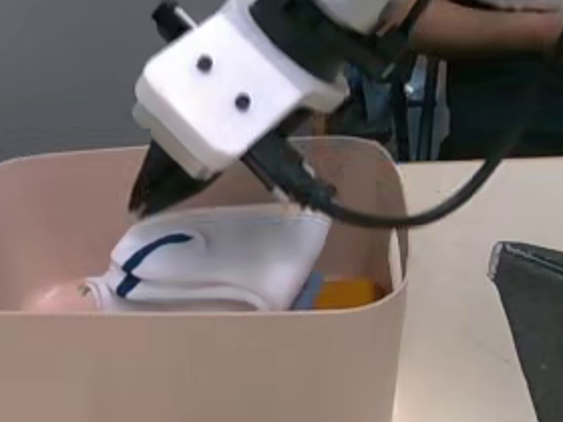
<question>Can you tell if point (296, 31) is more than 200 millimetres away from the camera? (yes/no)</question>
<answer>Yes</answer>
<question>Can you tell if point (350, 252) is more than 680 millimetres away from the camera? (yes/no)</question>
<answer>No</answer>
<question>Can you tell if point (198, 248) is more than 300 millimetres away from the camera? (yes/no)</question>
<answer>Yes</answer>
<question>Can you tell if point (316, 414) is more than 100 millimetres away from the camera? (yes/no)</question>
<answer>Yes</answer>
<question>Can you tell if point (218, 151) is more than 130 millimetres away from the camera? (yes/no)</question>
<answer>Yes</answer>
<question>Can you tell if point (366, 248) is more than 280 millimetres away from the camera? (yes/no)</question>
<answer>Yes</answer>
